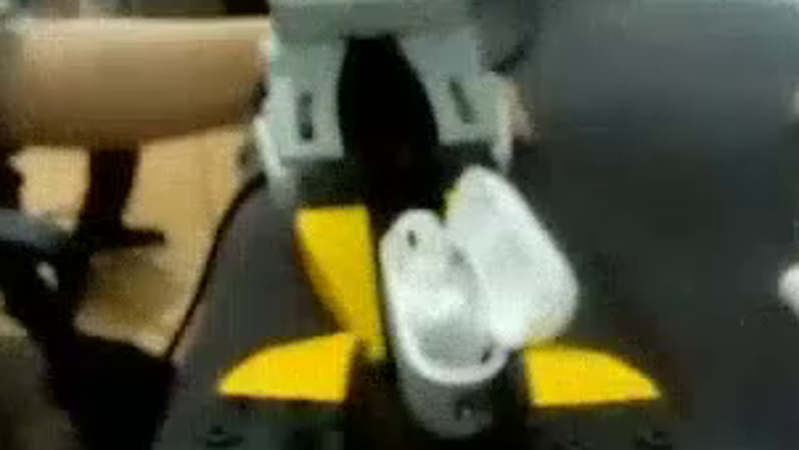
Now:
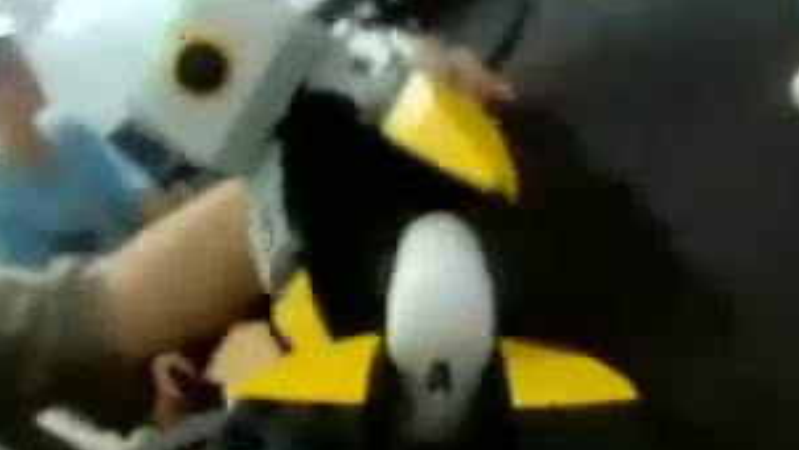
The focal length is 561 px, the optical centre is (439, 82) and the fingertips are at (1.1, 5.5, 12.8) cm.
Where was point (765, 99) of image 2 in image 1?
[750, 266]
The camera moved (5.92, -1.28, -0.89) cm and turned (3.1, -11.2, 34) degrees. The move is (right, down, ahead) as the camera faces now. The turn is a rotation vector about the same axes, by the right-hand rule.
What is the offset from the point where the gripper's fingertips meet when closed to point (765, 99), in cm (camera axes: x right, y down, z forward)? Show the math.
Match in image 1: (750, 266)
Lens distortion: too large to triangulate
Estimated depth ≈ 14.8 cm
Right of the camera ≈ 9.8 cm
Down from the camera ≈ 0.5 cm
Offset = (right, down, depth) - fingertips = (9.8, 0.5, 14.8) - (1.1, 5.5, 12.8) = (8.7, -5.0, 2.0) cm
Between the fingers? no
